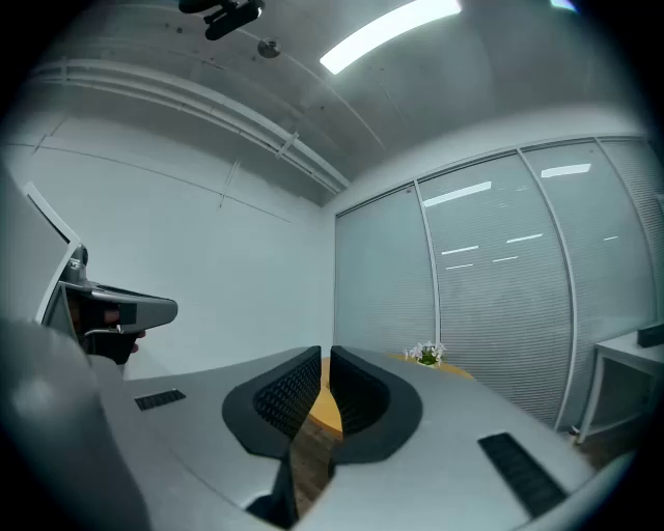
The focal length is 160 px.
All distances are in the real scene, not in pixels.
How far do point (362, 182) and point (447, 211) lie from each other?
3.463ft

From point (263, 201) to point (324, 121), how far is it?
1.343 m

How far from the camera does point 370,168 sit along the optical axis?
67.63 inches

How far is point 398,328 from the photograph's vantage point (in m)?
1.202

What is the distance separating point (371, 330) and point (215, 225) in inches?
65.64

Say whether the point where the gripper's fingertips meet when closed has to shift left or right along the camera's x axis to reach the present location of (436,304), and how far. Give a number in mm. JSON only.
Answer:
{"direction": "right", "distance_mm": 801}

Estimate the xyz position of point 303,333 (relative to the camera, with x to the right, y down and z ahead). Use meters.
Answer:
(-0.295, 0.714, 1.564)

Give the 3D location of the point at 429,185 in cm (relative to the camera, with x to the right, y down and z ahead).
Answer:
(91.9, -76.2, 124.3)

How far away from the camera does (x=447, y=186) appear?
1121 millimetres

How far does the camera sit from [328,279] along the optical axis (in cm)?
180.1

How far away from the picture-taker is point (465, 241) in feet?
3.227

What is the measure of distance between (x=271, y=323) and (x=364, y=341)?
2.911 ft

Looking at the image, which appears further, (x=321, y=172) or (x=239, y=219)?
(x=321, y=172)

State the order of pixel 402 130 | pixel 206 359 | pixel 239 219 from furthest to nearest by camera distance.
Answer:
pixel 402 130, pixel 239 219, pixel 206 359

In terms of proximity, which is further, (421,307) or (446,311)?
(421,307)

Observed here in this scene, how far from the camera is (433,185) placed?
1.216m

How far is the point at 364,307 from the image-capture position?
1457 mm

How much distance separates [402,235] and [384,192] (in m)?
0.537

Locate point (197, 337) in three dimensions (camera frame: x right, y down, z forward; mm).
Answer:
(-995, 534, 894)

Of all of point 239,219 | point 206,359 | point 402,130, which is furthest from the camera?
point 402,130

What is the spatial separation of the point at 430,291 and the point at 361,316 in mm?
664

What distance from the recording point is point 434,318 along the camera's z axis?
3.404ft

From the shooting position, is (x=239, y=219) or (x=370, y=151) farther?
(x=370, y=151)

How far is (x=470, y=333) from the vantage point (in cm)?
83.5

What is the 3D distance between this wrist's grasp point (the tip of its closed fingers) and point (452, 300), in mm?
1268

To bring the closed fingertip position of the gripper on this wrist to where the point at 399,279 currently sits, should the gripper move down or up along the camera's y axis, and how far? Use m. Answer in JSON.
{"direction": "down", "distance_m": 0.066}

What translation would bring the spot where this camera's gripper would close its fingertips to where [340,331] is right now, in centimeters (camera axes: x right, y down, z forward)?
(10.5, 63.7, 146.8)
